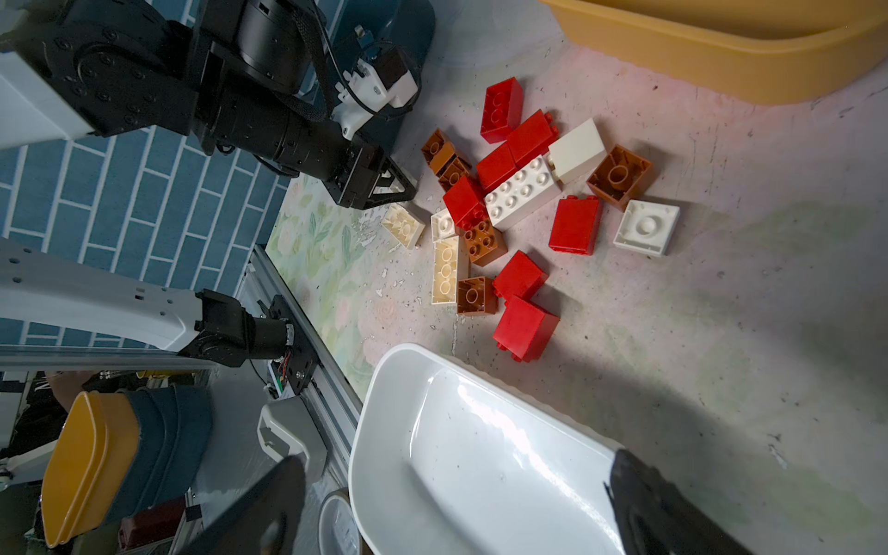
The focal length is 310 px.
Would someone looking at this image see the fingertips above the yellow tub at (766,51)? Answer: no
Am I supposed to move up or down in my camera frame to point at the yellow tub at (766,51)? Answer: up
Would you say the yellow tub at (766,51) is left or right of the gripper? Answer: right
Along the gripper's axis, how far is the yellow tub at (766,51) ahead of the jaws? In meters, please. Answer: 0.125
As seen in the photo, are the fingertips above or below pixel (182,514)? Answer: above
